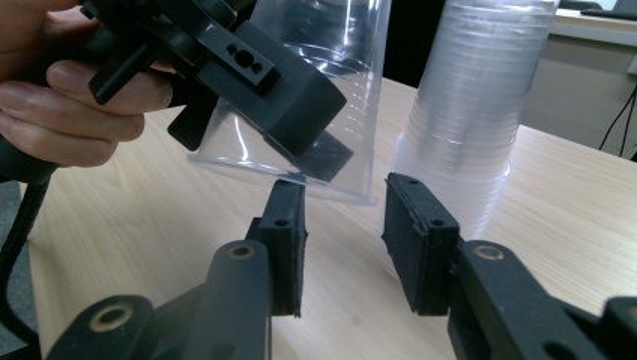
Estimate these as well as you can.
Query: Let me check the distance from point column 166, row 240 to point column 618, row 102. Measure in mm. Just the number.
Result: 1505
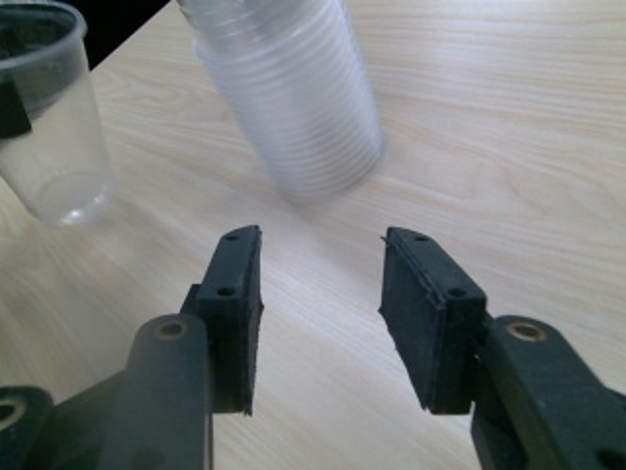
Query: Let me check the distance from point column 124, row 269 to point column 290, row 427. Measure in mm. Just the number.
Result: 154
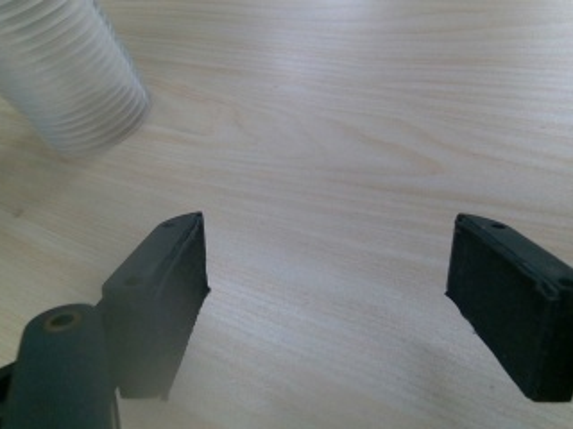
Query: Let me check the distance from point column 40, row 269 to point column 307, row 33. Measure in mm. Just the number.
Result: 214
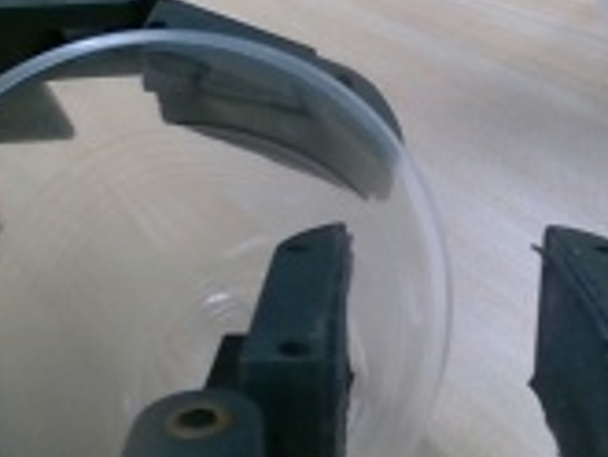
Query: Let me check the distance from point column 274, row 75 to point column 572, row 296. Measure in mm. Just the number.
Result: 51
